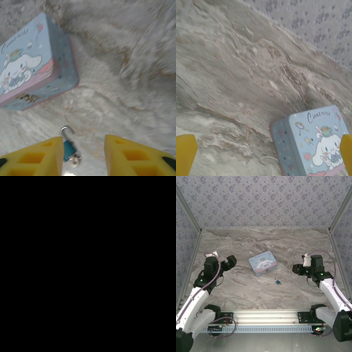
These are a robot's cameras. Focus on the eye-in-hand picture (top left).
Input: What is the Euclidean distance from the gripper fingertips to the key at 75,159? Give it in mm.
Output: 159
